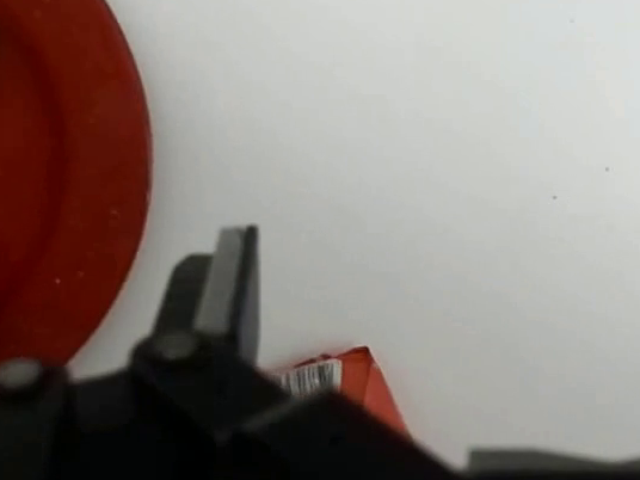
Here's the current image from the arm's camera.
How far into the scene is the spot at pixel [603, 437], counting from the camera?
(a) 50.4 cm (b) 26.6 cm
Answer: a
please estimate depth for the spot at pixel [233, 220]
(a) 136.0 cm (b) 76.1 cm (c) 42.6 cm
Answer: c
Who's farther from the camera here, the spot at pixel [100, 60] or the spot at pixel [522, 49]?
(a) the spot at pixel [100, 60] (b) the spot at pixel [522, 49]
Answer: b
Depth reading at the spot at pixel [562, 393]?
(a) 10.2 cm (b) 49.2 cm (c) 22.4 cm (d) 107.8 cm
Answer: b
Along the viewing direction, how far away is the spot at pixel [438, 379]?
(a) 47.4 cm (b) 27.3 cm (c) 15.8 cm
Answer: a
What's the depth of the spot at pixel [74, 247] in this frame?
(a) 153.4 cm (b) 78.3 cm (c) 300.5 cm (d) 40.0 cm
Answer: d
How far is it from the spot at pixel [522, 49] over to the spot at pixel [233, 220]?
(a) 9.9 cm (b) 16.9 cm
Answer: b
